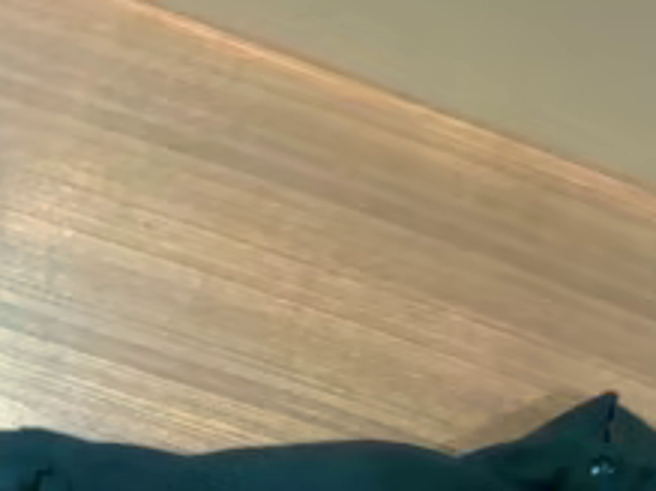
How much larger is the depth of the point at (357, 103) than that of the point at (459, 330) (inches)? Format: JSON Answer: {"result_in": 3.3}
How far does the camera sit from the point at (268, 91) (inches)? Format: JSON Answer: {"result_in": 23.6}
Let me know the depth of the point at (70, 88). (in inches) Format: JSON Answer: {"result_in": 22.4}
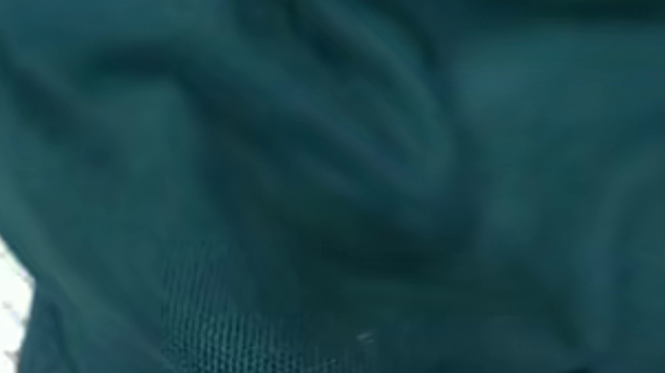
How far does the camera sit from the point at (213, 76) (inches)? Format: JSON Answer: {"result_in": 6.3}
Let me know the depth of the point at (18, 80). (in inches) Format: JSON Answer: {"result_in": 6.1}
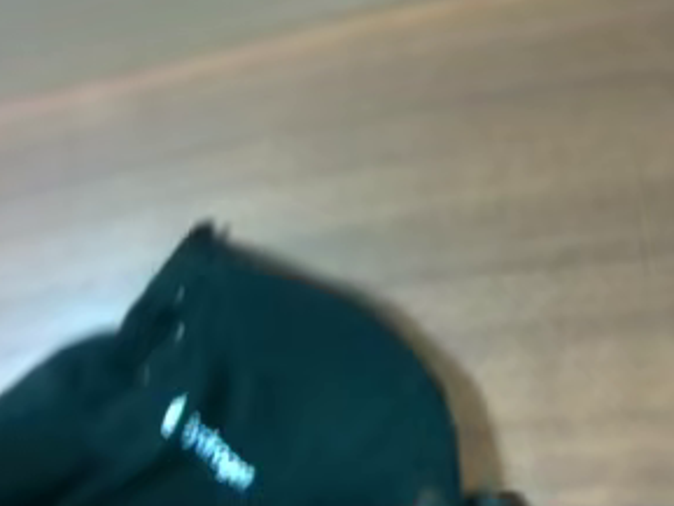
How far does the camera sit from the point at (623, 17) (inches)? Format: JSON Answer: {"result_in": 20.0}
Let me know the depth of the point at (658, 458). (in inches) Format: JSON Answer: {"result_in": 16.1}
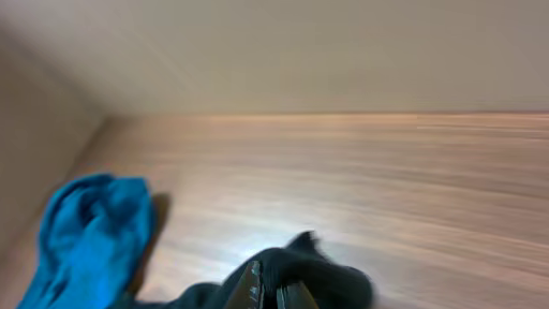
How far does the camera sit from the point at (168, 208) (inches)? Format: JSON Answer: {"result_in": 21.4}
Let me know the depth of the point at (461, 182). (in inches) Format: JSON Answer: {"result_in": 13.5}
